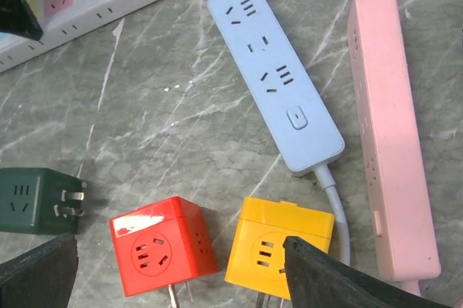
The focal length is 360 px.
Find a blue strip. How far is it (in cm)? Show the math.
Location: (278, 83)
Edges: (250, 90), (301, 65)
Size in the image = √((301 − 250)² + (90 − 65)²) = 57 px
Actual size ≈ 4.3 cm
Depth = focal length × actual size / size in the image = 360 × 4.3 / 57 = 27.2 cm
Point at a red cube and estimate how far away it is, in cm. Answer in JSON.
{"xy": [162, 244], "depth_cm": 25.1}
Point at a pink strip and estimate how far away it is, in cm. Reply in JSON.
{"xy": [390, 150], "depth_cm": 23.2}
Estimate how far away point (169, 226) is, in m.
0.25
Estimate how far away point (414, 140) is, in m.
0.23
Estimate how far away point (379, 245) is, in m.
0.25
